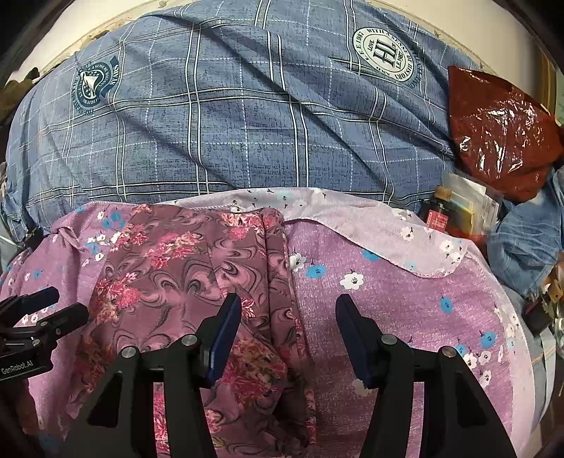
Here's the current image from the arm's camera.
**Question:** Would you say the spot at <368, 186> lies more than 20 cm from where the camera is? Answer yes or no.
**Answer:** yes

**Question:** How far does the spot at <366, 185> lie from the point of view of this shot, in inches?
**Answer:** 12.8 in, roughly.

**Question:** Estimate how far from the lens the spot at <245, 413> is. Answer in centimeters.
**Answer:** Its depth is about 9.6 cm.

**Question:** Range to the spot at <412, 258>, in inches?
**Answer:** Somewhere near 9.4 in.

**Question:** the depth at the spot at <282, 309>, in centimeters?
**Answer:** I'd estimate 17.6 cm.

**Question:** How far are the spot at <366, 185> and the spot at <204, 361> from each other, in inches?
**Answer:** Roughly 13.0 in.

